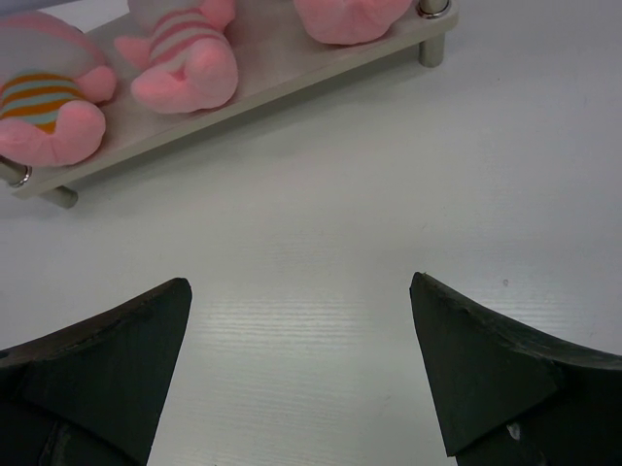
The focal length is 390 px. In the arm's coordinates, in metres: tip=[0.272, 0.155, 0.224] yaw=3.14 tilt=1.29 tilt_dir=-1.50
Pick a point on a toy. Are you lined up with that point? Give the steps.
Toy: at (54, 73)
Where the gripper would land if lowered vertically: (372, 348)
Error right in the picture ≈ -0.269 m
Error up in the picture ≈ 0.255 m
Picture right, in the arm's axes = (cos(yaw), sin(yaw)) = (cos(3.14), sin(3.14)) = (-1.000, 0.002)
Picture up, in the arm's axes = (-sin(yaw), cos(yaw)) = (-0.002, -1.000)
Move = error right × picture right + error up × picture up = -0.269 × (-1.000, 0.002) + 0.255 × (-0.002, -1.000) = (0.268, -0.256) m
New position = tip + move = (0.272, 0.155) + (0.268, -0.256) = (0.540, -0.101) m
Length of the move = √(0.268² + (-0.256)²) = 0.371 m
Lined up (within 0.02 m)? 0.371 ≥ 0.02, so no
